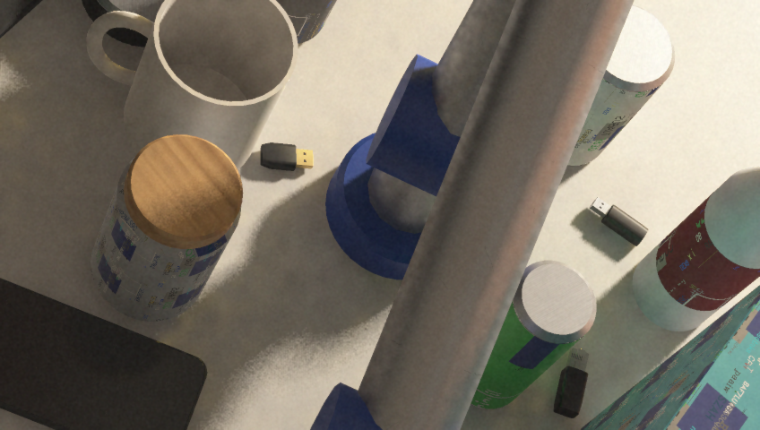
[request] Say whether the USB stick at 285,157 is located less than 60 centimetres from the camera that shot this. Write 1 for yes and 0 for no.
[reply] 0
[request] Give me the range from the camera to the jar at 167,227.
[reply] About 106 centimetres.
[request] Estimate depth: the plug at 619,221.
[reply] About 129 centimetres.
